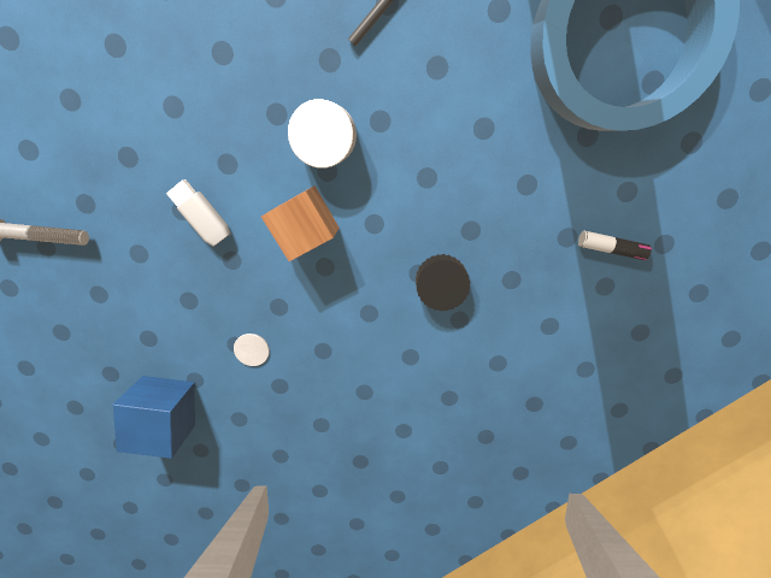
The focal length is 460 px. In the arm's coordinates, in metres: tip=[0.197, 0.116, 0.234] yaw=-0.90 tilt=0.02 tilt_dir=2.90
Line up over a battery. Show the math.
Battery: at (614, 245)
Spot straight below the gripper: (406, 290)
Error right in the image ~ 0.131 m
Error up in the image ~ 0.038 m
Image right, in the arm's axes = (cos(yaw), sin(yaw)) = (cos(-0.90), sin(-0.90)) = (0.622, -0.783)
Image up, in the arm's axes = (-sin(yaw), cos(yaw)) = (0.783, 0.622)
Move = error right * image right + error up * image up = 0.131 * (0.622, -0.783) + 0.038 * (0.783, 0.622) = (0.111, -0.079) m
Target = tip + move = (0.197, 0.116) + (0.111, -0.079) = (0.308, 0.037) m
Distance to move = sqrt(0.111**2 + (-0.079)**2) = 0.136 m
Lined up already (within 0.02 m)? 0.136 >= 0.02, so no
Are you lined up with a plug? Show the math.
Plug: at (199, 213)
Spot straight below the gripper: (406, 290)
Error right in the image ~ -0.133 m
Error up in the image ~ 0.052 m
Image right, in the arm's axes = (cos(yaw), sin(yaw)) = (cos(-0.90), sin(-0.90)) = (0.622, -0.783)
Image up, in the arm's axes = (-sin(yaw), cos(yaw)) = (0.783, 0.622)
Move = error right * image right + error up * image up = -0.133 * (0.622, -0.783) + 0.052 * (0.783, 0.622) = (-0.042, 0.136) m
Target = tip + move = (0.197, 0.116) + (-0.042, 0.136) = (0.155, 0.252) m
Distance to move = sqrt((-0.042)**2 + 0.136**2) = 0.142 m
Lined up (within 0.02 m)? 0.142 >= 0.02, so no
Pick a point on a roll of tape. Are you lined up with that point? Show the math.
Roll of tape: at (660, 104)
Spot straight below the gripper: (406, 290)
Error right in the image ~ 0.135 m
Error up in the image ~ 0.120 m
Image right, in the arm's axes = (cos(yaw), sin(yaw)) = (cos(-0.90), sin(-0.90)) = (0.622, -0.783)
Image up, in the arm's axes = (-sin(yaw), cos(yaw)) = (0.783, 0.622)
Move = error right * image right + error up * image up = 0.135 * (0.622, -0.783) + 0.120 * (0.783, 0.622) = (0.178, -0.031) m
Target = tip + move = (0.197, 0.116) + (0.178, -0.031) = (0.375, 0.085) m
Distance to move = sqrt(0.178**2 + (-0.031)**2) = 0.181 m
Lined up (within 0.02 m)? 0.181 >= 0.02, so no
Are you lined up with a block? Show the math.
Block: at (301, 223)
Spot straight below the gripper: (406, 290)
Error right in the image ~ -0.064 m
Error up in the image ~ 0.051 m
Image right, in the arm's axes = (cos(yaw), sin(yaw)) = (cos(-0.90), sin(-0.90)) = (0.622, -0.783)
Image up, in the arm's axes = (-sin(yaw), cos(yaw)) = (0.783, 0.622)
Move = error right * image right + error up * image up = -0.064 * (0.622, -0.783) + 0.051 * (0.783, 0.622) = (0.000, 0.082) m
Target = tip + move = (0.197, 0.116) + (0.000, 0.082) = (0.197, 0.198) m
Distance to move = sqrt(0.000**2 + 0.082**2) = 0.082 m
Lined up (within 0.02 m)? 0.082 >= 0.02, so no
